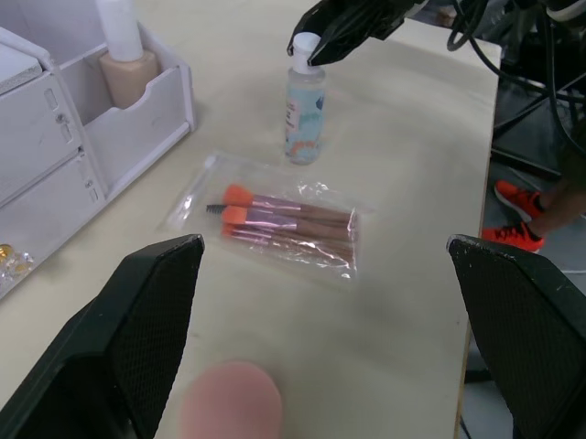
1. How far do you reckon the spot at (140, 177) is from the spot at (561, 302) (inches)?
12 in
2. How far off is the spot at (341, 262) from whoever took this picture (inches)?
11 in
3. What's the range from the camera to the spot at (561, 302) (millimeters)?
62 mm
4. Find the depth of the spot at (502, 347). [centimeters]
8 cm
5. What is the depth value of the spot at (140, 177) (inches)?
12 in
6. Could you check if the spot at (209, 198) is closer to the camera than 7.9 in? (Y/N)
N
